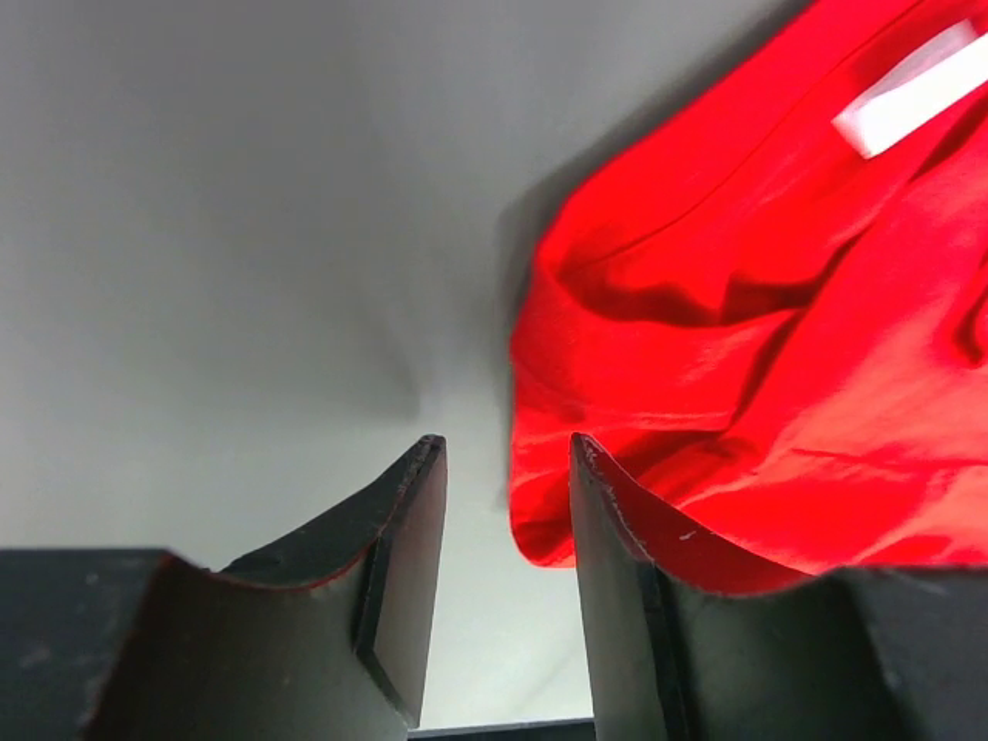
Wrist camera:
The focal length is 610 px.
Input: Work out how far the gripper fingertips are from the red cloth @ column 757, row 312.
Options: 3.8 cm | 7.0 cm | 13.1 cm
Output: 7.0 cm
Input: From the wrist camera, does the small white label show up left or right of the gripper?
Options: left | right
Output: right
Input: remaining end effector advance to the small white label?
Options: 3.3 cm | 1.5 cm
Output: 3.3 cm
